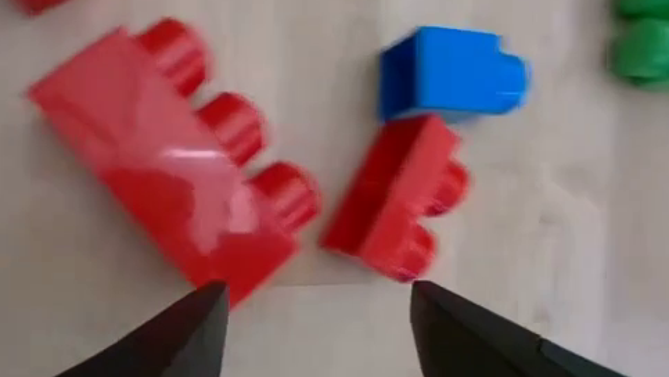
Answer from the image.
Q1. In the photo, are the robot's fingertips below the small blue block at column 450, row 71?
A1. Yes.

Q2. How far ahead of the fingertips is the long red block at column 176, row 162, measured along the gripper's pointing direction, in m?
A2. Roughly 0.048 m ahead of the tips.

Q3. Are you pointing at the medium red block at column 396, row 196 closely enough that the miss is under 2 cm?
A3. No

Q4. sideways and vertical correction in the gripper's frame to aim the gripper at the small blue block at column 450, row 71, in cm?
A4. It's 5.7 cm right and 4.9 cm up.

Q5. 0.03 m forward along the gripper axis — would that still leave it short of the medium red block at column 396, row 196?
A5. Yes

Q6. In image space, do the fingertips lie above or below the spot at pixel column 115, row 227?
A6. In the picture, the fingertips are below the spot at pixel column 115, row 227.

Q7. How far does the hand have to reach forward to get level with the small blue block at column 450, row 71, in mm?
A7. Around 88 mm forward.

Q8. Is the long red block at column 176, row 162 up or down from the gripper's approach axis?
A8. Move up.

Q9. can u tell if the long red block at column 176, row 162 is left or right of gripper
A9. Easy: left.

